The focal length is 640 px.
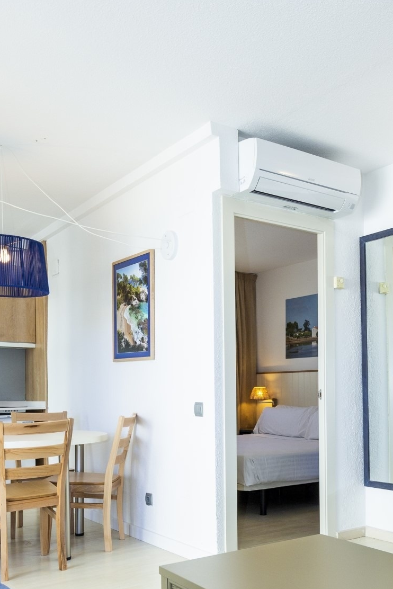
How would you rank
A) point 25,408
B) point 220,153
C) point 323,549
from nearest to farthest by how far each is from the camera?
point 323,549 → point 220,153 → point 25,408

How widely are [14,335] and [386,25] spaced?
448cm

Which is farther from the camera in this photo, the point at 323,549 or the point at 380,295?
the point at 380,295

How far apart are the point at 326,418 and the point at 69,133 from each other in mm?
2337

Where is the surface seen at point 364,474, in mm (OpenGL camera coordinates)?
(1175, -1257, -4272)

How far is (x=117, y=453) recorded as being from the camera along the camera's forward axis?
4137 millimetres

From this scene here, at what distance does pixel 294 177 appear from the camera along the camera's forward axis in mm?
3941

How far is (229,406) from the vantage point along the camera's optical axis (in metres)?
3.74

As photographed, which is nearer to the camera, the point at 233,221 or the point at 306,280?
the point at 233,221

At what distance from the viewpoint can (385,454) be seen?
13.8ft

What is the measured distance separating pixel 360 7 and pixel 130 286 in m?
2.47

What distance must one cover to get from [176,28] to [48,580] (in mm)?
2765

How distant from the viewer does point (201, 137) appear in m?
3.92

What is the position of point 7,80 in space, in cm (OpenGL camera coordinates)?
(-89, 97, -341)

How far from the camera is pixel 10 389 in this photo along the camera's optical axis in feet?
21.2

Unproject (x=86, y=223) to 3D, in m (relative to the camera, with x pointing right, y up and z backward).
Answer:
(-0.86, 0.51, -5.42)

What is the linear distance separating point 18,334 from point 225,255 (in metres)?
3.12

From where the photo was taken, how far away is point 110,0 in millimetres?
2757

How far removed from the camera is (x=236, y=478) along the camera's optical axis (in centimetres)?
384

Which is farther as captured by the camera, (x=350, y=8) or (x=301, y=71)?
(x=301, y=71)

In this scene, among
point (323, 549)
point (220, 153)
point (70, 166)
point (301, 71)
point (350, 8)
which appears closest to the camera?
point (323, 549)

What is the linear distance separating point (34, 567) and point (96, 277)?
234cm

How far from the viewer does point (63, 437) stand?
378 cm
